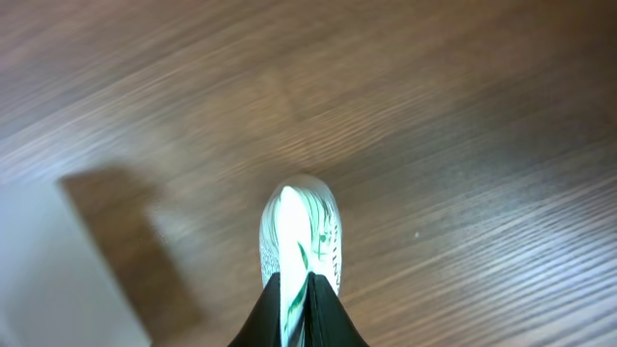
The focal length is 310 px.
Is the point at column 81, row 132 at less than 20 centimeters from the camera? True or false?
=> false
